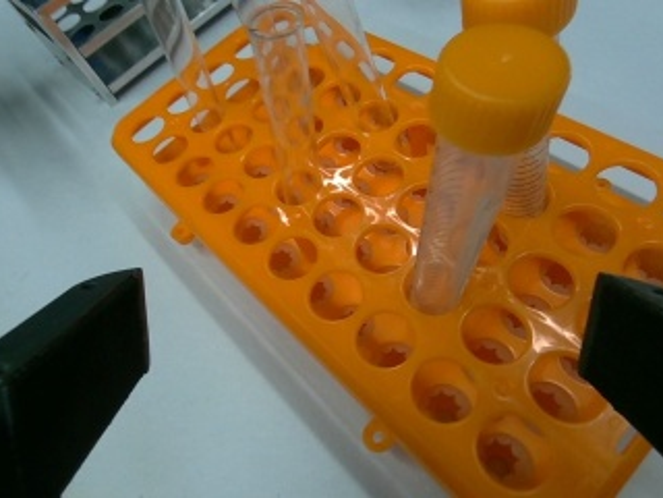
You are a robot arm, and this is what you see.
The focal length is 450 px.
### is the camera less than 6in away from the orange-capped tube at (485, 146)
yes

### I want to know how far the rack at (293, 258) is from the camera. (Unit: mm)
166mm

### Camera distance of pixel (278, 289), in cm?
15.5cm

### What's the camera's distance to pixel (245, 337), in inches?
8.0in

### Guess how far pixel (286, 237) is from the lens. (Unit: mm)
165mm

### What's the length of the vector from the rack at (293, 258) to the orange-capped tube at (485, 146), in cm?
9.9cm

